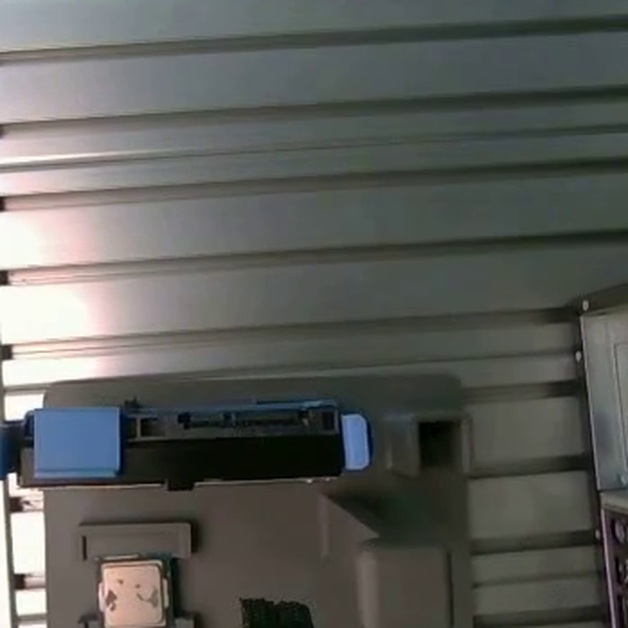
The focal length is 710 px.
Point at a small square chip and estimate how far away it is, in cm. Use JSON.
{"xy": [132, 585], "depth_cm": 34.9}
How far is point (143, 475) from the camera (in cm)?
21.8
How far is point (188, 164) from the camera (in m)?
0.38
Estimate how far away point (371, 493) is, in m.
0.37
